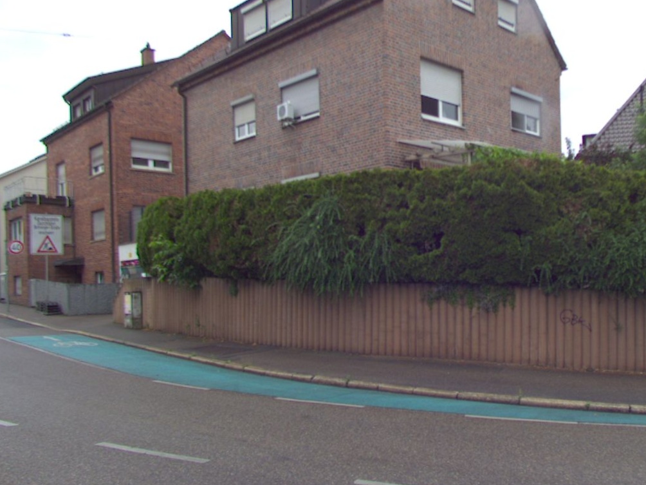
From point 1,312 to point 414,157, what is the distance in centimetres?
2274

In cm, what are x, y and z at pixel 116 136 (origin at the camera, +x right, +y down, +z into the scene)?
(-855, -433, 2931)

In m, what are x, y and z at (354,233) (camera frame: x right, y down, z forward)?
(0.71, -0.18, 13.84)

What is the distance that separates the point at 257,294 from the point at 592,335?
823 centimetres

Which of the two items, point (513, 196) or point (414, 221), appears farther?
point (414, 221)

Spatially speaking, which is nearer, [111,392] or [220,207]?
[111,392]

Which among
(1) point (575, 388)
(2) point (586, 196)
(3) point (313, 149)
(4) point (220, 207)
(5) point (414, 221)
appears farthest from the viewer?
(3) point (313, 149)

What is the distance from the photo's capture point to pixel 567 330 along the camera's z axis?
12323mm

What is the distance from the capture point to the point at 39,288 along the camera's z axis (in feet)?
100

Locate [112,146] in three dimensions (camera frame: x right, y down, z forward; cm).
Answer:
(-874, -391, 2936)

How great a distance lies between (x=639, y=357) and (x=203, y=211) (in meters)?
10.9

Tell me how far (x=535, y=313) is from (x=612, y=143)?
55.6 ft

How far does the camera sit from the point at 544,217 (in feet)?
39.8

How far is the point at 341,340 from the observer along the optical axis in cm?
1458

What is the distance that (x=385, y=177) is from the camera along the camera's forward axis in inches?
544

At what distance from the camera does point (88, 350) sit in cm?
1717

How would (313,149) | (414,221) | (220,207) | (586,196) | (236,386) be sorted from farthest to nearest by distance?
(313,149), (220,207), (414,221), (586,196), (236,386)

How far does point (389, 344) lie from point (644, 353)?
209 inches

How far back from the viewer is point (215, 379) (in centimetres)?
1212

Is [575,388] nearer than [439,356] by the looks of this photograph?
Yes

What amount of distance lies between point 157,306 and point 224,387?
9.92 m

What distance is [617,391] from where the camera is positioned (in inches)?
390

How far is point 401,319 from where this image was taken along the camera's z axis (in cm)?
1379
